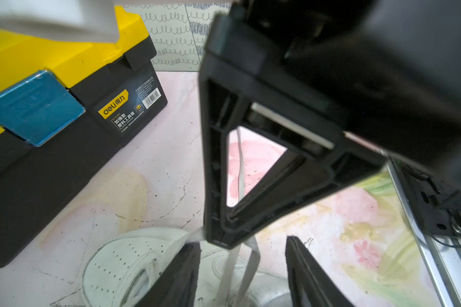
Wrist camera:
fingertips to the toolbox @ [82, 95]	27 centimeters.
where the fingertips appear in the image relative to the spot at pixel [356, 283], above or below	Above.
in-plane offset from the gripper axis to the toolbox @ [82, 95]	Left by 21 centimeters, then up by 5 centimeters.
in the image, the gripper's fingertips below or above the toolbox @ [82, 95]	Below.
